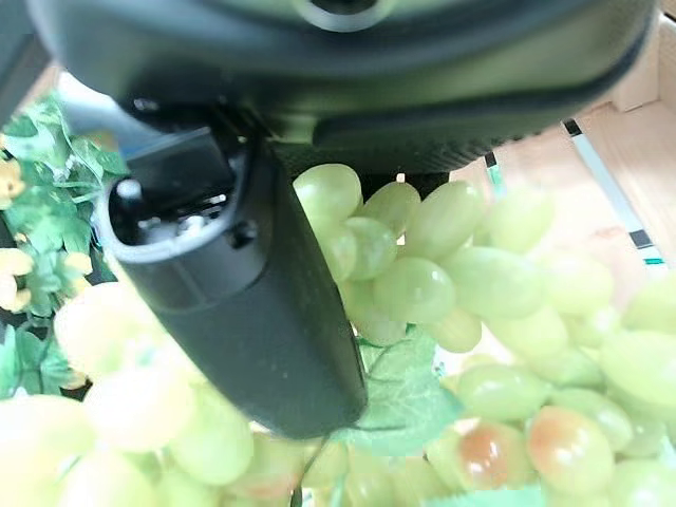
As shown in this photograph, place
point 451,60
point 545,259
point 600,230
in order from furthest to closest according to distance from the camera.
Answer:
point 600,230
point 545,259
point 451,60

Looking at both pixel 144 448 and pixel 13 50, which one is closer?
pixel 144 448

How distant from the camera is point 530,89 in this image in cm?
5.0

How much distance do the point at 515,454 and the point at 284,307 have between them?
0.10 meters

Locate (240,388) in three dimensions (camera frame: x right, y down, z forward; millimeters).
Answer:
(-21, 28, 70)

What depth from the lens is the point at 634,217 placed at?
9.18 inches

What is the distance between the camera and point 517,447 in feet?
0.35

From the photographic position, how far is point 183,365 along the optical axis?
0.09 m

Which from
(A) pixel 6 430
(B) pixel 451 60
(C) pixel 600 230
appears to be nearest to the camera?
(B) pixel 451 60

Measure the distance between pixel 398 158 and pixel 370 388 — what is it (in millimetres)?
79

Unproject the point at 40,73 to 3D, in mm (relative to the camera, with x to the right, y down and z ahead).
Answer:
(-121, -77, 127)

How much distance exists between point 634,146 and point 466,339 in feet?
0.90

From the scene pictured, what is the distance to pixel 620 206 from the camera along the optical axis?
24.1 centimetres

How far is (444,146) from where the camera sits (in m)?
0.06

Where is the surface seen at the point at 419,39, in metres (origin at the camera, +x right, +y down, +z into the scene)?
(0.011, -0.029, 0.042)

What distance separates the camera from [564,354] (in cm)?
10.6

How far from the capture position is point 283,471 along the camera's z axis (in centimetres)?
9.8

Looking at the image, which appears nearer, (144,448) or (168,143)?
(168,143)

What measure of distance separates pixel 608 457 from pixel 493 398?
0.03 m

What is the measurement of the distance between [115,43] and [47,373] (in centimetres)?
31.3

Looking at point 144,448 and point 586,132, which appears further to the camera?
point 586,132

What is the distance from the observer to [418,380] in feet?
0.37

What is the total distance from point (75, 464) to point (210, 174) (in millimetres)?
79
